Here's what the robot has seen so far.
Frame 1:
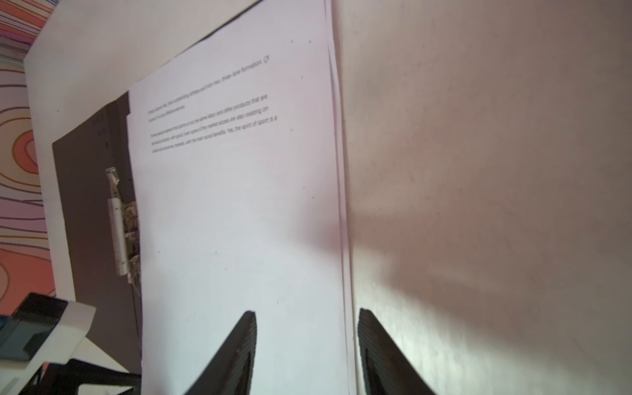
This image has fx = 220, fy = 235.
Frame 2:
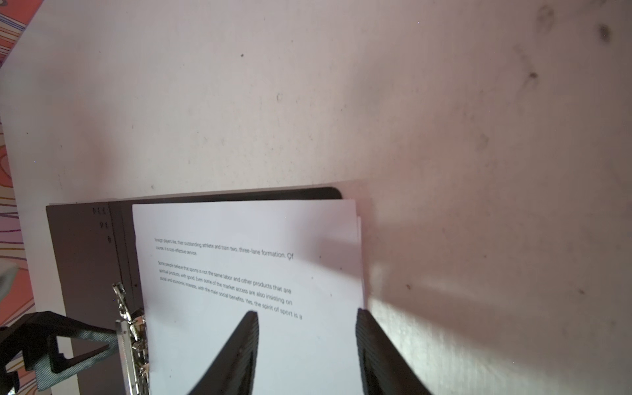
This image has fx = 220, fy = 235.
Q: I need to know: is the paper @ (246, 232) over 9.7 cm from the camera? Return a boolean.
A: true
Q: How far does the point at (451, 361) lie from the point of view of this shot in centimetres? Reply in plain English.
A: Somewhere near 9.1 cm.
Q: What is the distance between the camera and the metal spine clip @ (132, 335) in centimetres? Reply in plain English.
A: Depth: 21.3 cm.
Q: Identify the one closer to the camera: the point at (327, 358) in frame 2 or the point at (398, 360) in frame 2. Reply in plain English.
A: The point at (398, 360) in frame 2 is nearer the lens.
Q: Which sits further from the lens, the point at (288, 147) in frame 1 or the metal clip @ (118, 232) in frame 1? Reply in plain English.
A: It would be the metal clip @ (118, 232) in frame 1.
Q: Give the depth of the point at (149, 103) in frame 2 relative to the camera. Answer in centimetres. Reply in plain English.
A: It's about 17.9 cm away.
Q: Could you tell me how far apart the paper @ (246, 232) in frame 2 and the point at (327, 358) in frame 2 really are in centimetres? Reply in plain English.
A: Looks like 8.1 cm.
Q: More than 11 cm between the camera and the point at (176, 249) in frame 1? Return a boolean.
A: true
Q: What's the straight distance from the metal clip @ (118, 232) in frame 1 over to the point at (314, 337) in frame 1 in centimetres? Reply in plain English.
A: approx 21.5 cm
